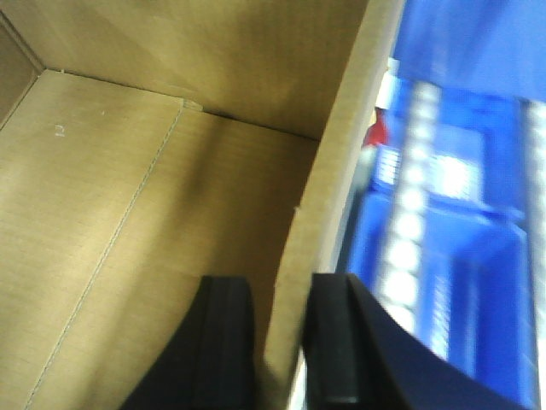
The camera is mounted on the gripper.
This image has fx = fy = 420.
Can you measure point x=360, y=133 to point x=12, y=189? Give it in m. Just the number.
0.304

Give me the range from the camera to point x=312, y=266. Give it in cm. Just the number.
10.2

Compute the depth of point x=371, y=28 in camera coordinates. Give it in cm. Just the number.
13.3

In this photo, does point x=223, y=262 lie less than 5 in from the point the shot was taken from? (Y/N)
N

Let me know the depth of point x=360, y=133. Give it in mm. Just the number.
129

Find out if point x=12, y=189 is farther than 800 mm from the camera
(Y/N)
N

